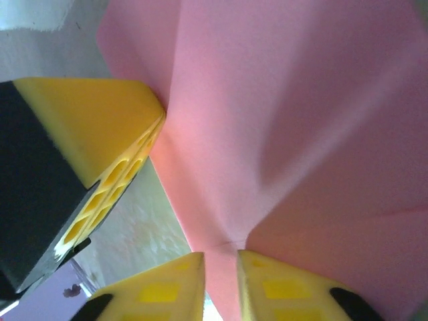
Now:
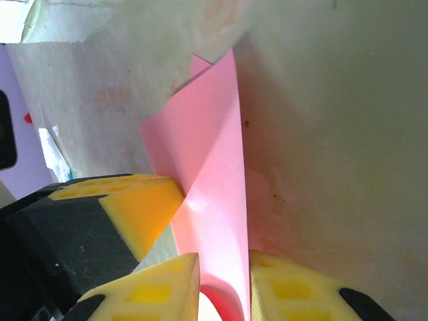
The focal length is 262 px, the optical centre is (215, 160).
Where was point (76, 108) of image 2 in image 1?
[40, 72]
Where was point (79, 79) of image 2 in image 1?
[34, 26]
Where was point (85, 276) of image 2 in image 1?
[6, 229]
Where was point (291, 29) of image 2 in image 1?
out of view
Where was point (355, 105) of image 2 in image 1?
out of view
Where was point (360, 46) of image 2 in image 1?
out of view
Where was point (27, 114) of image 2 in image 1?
hidden
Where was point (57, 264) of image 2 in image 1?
out of view
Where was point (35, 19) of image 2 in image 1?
out of view
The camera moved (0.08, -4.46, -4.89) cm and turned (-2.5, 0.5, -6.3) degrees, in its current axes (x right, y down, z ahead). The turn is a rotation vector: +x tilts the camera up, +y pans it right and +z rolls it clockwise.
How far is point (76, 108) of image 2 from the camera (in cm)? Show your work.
Match in image 1: (40, 72)
Lens distortion: small
Without the rotation = (40, 72) rotated by (2.5, -0.5, 6.3) degrees = (45, 39)
Disparity in y = 39 - 108 = -69 px
Pixels from centre = 39 - 160 = -121 px
Depth = (focal length * move down - pixels from centre * move ahead) / disparity = (262 * (-4.46) - (-121) * (-4.89)) / (-69) = (-1168.52 - 591.69) / (-69) = -1760.21 / (-69) = 25.5 cm
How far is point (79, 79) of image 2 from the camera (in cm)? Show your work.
Match in image 1: (34, 26)
Lens distortion: small
Without the rotation = (34, 26) rotated by (2.5, -0.5, 6.3) degrees = (43, -10)
Disparity in y = -10 - 79 = -89 px
Pixels from centre = -10 - 160 = -170 px
Depth = (focal length * move down - pixels from centre * move ahead) / disparity = (262 * (-4.46) - (-170) * (-4.89)) / (-89) = (-1168.52 - 831.3) / (-89) = -1999.82 / (-89) = 22.5 cm
